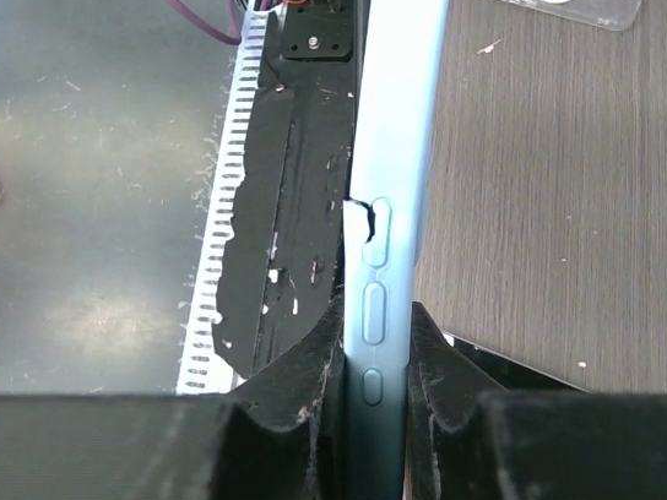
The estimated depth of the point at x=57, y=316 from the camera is 52 cm.
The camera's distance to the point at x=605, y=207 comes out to 40 cm.
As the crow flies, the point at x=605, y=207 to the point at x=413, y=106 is 37 cm.
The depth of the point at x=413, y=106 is 8 cm.
